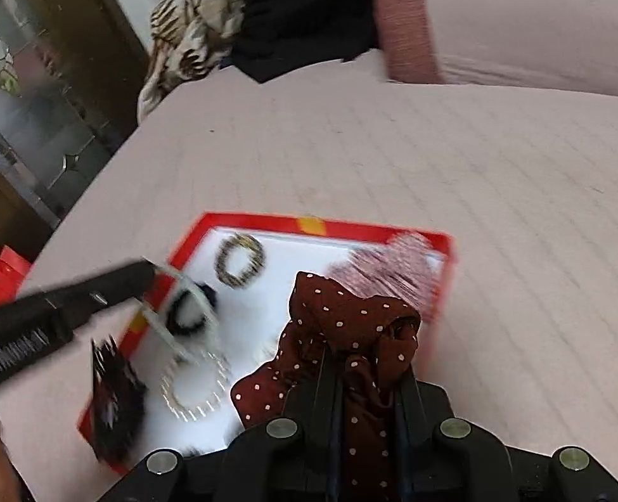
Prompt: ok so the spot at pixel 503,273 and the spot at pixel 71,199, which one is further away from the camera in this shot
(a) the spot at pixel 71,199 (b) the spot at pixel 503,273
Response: a

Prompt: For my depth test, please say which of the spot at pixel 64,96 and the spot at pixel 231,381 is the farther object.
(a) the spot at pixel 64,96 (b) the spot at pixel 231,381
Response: a

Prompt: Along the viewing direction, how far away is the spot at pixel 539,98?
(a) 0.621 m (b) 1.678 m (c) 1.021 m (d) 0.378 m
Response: d

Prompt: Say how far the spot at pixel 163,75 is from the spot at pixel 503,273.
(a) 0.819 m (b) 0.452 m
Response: a

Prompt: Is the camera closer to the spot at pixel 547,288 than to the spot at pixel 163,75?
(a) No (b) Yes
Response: b

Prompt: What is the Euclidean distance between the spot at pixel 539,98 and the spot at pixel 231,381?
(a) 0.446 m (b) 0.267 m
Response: a

